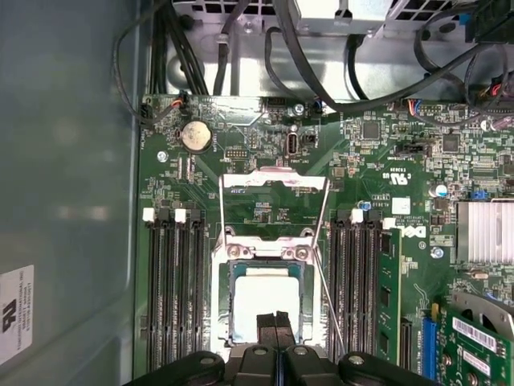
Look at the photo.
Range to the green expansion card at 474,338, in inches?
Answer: Approx. 7 inches
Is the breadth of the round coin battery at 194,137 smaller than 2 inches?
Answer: Yes
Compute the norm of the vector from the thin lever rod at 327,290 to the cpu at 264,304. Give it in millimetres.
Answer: Approx. 45 millimetres
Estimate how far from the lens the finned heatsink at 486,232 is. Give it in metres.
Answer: Approx. 0.21 metres
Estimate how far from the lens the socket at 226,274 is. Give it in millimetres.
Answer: Approx. 220 millimetres
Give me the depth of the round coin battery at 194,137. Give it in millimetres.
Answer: Approx. 217 millimetres
